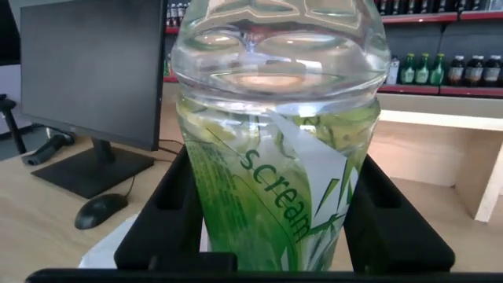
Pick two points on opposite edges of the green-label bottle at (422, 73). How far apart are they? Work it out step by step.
Physical span ≈ 19.1 cm
Edges: (422, 57), (422, 84)
Apparent span = 84 - 57 = 27 px
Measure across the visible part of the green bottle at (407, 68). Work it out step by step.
Physical span ≈ 20.3 cm
Edges: (407, 55), (407, 83)
Apparent span = 83 - 55 = 28 px
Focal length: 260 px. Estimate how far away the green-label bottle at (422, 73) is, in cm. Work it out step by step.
Distance = focal length · physical span / apparent span = 260 · 19.1 / 27 = 183.9 cm
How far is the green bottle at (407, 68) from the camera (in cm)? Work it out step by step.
Distance = focal length · physical span / apparent span = 260 · 20.3 / 28 = 188.5 cm
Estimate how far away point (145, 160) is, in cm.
63.7
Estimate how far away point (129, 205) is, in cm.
48.3
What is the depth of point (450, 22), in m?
1.735
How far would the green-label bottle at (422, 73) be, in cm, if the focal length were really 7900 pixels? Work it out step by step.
Distance = focal length · physical span / apparent span = 7900 · 19.1 / 27 = 5588.5 cm
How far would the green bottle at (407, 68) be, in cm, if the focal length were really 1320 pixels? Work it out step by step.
Distance = focal length · physical span / apparent span = 1320 · 20.3 / 28 = 957.0 cm
